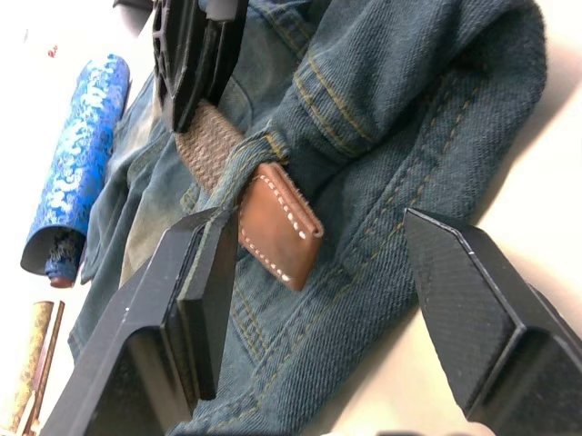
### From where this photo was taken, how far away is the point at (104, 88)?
Approximately 60.0 cm.

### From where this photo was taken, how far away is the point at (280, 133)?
Approximately 13.1 cm.

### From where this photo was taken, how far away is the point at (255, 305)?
Approximately 14.8 cm.

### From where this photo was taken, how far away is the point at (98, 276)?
Approximately 32.7 cm.

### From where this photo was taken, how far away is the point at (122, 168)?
Approximately 34.2 cm.

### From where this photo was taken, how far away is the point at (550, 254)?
Approximately 7.3 cm.

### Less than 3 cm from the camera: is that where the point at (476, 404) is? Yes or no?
No.

